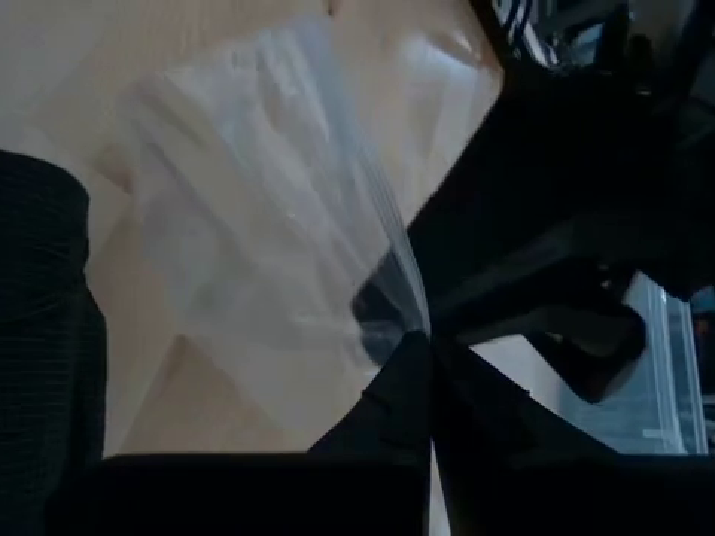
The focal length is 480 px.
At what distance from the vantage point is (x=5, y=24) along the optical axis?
17.3 centimetres

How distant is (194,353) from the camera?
0.209m

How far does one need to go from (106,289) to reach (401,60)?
0.297m

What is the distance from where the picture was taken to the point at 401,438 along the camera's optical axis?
0.199ft

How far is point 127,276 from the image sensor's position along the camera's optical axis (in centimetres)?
19.2

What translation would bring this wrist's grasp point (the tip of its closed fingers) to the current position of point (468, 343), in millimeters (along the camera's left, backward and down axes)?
(-15, -25, 2)

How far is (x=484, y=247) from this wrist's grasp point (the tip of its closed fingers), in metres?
0.033

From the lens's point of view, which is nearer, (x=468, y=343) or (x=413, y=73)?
(x=468, y=343)

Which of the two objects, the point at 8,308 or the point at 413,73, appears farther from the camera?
the point at 413,73

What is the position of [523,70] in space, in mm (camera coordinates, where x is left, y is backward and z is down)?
(-45, -130, -54)

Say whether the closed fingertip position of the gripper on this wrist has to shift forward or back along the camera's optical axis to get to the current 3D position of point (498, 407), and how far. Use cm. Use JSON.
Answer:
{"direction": "back", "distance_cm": 3.9}

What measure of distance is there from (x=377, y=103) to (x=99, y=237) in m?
0.227

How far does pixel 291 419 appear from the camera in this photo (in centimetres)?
24.3

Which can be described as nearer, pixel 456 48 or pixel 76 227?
pixel 76 227

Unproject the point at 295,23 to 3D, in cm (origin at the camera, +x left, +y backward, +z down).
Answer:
(3.7, -29.3, -14.7)

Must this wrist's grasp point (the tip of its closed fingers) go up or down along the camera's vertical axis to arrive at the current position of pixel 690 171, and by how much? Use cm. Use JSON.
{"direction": "up", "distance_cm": 4.1}

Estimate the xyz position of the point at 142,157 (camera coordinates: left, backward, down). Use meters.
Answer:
(0.088, -0.204, -0.046)

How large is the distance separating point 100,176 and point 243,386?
10.6 cm

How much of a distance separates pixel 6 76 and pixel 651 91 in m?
0.200

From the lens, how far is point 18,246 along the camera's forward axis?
13.2 cm

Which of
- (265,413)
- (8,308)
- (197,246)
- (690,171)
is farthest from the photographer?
(265,413)

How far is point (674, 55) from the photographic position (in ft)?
0.347

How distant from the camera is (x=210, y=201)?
209 millimetres

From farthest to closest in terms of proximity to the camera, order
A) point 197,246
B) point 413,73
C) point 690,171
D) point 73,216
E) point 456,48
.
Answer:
point 456,48, point 413,73, point 197,246, point 73,216, point 690,171

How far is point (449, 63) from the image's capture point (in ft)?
1.510

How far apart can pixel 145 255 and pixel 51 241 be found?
0.195 feet
